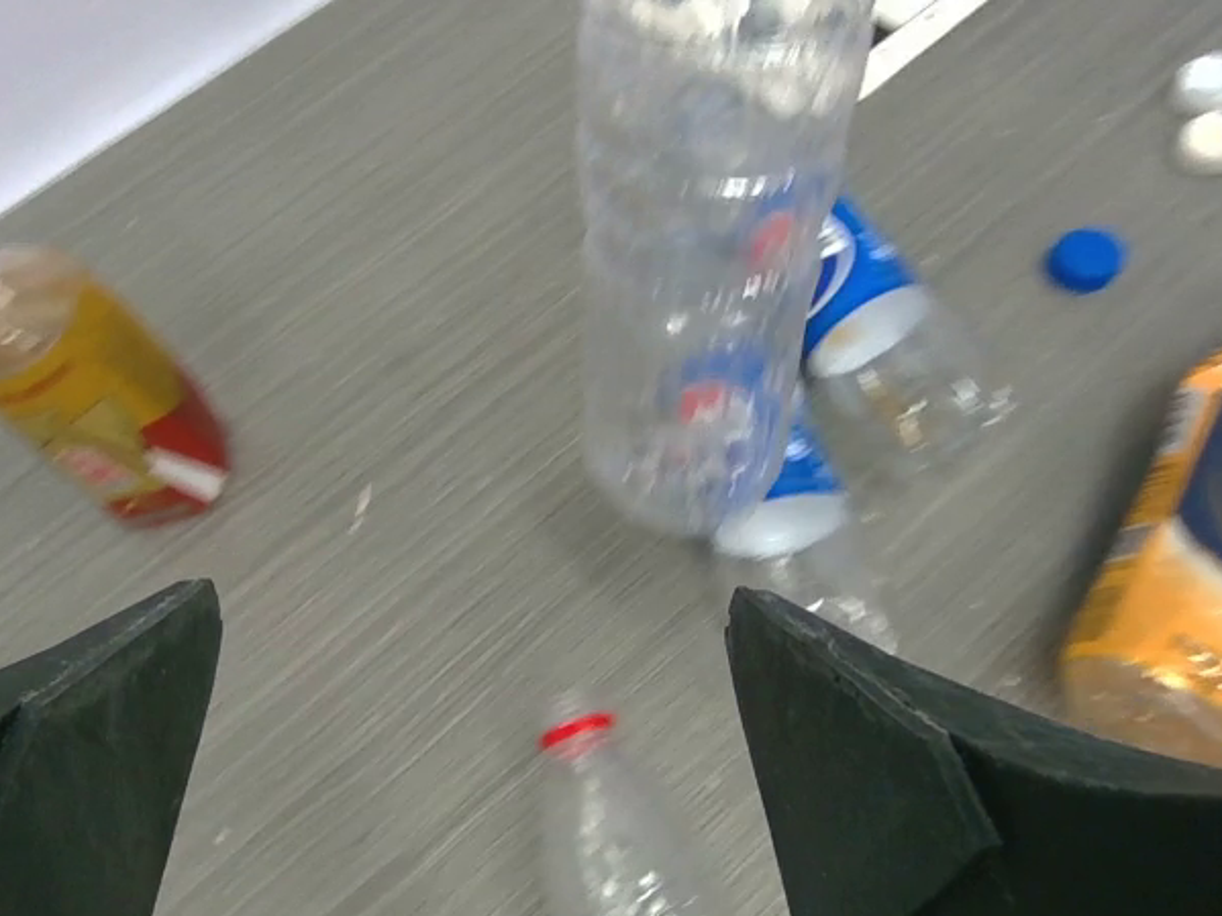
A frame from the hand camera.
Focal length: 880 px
From where this photo was taken, how far away is the blue cap @ (1082,264) (centimeters)? -> about 41.4 centimetres
width of the blue cap @ (1082,264) (centimeters)? -> about 3.4 centimetres
Please estimate how far the white bottle cap @ (1214,80) lies from the blue cap @ (1082,264). (in centimeters) -> about 14.0 centimetres
